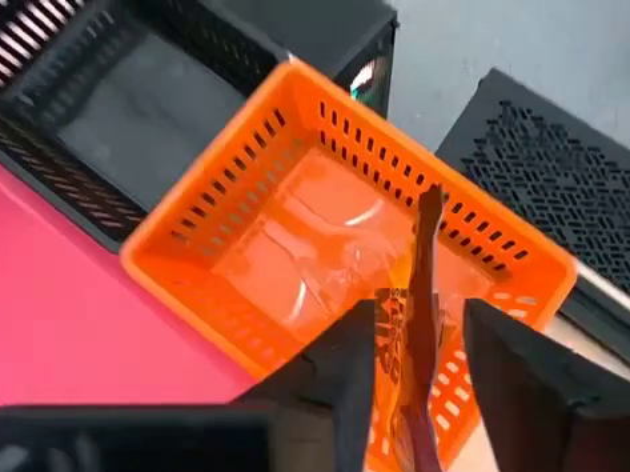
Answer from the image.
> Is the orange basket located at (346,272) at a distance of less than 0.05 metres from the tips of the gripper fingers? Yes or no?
No.
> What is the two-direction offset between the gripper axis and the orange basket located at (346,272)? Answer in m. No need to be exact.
0.03 metres left / 0.04 metres down.
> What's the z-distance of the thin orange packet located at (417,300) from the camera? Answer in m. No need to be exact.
Approx. 0.11 metres.
